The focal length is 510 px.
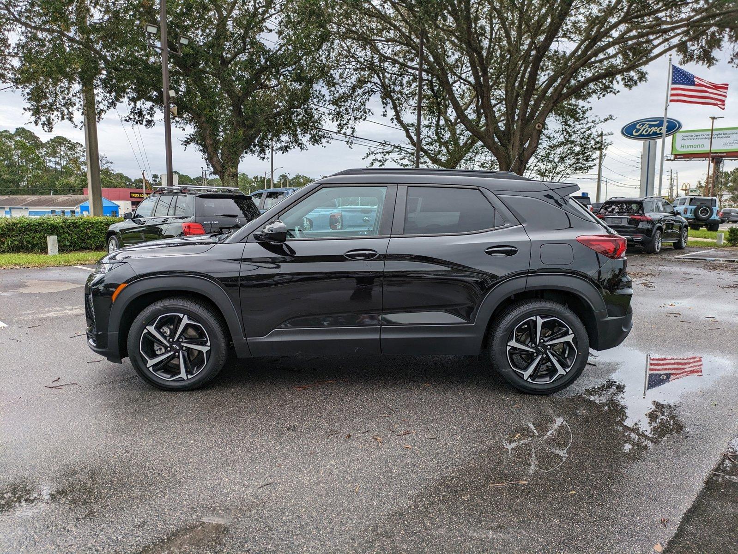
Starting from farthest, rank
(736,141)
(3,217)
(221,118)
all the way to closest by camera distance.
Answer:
(736,141)
(221,118)
(3,217)

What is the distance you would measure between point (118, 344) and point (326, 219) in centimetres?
199

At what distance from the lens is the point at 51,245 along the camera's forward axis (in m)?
14.2

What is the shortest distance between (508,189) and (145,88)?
20.6 meters

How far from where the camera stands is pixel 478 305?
413cm

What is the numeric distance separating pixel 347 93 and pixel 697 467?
21.5 meters

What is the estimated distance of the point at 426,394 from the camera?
429cm

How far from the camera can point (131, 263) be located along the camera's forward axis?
418cm

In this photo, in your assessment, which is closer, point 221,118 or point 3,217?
point 3,217

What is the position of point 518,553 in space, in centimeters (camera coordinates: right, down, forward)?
(67, 124, 231)

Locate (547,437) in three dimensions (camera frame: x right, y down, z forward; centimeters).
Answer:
(122, 109, 349)

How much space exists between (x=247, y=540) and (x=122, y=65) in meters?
21.4

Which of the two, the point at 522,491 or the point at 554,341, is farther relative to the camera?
the point at 554,341

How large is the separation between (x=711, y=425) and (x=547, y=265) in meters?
1.61

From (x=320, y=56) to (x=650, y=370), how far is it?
19038mm

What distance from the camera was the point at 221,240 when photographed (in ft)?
14.1

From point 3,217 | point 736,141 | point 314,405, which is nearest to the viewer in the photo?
point 314,405

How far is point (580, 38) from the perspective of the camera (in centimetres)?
1847

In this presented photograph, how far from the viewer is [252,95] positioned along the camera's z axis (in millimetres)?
23109

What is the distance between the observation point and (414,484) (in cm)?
289

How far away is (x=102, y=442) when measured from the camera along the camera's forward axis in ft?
11.2

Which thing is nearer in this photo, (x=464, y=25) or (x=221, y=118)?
(x=464, y=25)

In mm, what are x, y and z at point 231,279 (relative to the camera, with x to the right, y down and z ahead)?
(-1107, 17, 4125)
